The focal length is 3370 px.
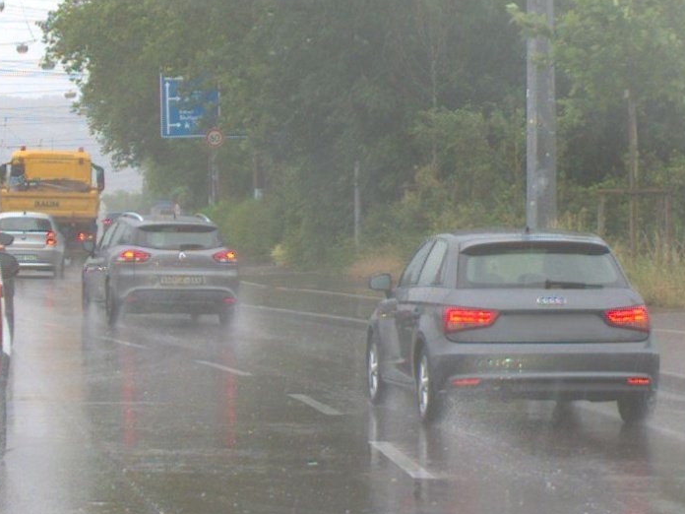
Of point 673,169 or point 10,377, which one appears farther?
point 673,169

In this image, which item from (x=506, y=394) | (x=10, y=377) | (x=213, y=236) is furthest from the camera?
(x=213, y=236)

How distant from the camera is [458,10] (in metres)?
63.1

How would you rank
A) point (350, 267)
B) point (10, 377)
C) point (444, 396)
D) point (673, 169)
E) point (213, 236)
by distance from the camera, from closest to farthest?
point (10, 377)
point (444, 396)
point (213, 236)
point (673, 169)
point (350, 267)

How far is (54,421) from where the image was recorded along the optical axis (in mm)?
19681

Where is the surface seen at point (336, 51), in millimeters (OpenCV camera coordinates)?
(-116, -3903, 64509)

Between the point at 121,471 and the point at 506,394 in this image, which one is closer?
the point at 121,471

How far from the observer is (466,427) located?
23344 millimetres

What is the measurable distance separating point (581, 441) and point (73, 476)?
15.4 feet

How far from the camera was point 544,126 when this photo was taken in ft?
192

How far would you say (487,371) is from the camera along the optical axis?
23.2m

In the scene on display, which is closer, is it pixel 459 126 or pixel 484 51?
pixel 459 126

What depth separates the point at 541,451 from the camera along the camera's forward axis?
2144 centimetres

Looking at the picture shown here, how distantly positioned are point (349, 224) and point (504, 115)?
1263cm

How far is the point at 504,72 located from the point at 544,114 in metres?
6.22

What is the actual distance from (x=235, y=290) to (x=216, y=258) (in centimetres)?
49

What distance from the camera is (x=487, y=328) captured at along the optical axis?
918 inches

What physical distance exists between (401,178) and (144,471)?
46254 mm

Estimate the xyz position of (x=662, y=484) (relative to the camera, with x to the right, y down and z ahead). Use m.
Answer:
(2.20, 1.56, 23.28)

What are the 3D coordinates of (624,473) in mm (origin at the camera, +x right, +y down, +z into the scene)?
(1936, 1476, 23268)

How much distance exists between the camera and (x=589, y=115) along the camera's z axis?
193ft

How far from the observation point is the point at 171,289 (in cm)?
4266

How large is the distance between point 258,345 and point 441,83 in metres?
21.7
